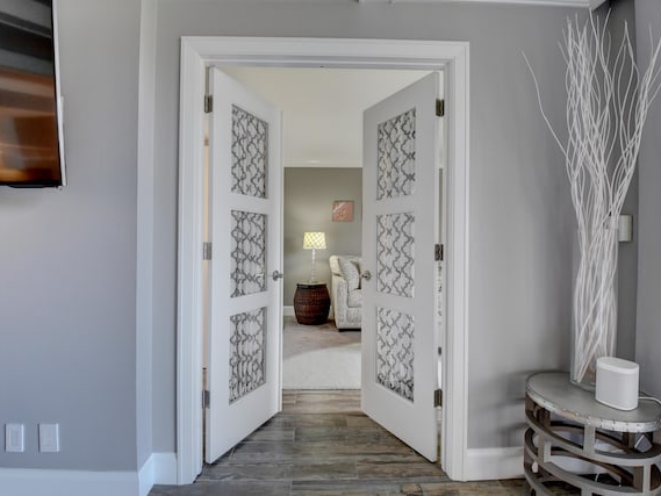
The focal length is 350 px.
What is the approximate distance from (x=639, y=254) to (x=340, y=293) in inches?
127

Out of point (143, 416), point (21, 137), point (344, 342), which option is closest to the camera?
point (21, 137)

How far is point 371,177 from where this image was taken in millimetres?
2225

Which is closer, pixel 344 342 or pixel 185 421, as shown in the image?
pixel 185 421

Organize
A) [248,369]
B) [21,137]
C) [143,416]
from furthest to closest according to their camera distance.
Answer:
[248,369]
[143,416]
[21,137]

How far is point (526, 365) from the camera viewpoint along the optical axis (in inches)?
67.8

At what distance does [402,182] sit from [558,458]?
1.57 meters

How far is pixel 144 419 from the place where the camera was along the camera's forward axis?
1.56m

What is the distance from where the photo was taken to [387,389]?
2.11m

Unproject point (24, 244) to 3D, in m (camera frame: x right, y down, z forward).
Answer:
(-1.32, -0.02, 1.46)

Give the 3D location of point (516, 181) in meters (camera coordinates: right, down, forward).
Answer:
(0.90, -0.32, 1.71)

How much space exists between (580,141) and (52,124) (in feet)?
6.94

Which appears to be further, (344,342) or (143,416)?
(344,342)

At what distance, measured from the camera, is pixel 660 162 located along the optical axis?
1.48 meters

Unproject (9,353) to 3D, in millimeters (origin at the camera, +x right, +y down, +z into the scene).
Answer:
(-1394, 459, 1470)

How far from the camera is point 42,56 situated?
127 cm

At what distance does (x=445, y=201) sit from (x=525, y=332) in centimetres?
75

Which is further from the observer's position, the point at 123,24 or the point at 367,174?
the point at 367,174

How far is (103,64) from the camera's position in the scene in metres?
1.48

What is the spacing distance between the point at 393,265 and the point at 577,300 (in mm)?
892

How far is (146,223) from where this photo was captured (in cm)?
157

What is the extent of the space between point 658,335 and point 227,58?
7.35ft

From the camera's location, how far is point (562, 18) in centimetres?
172
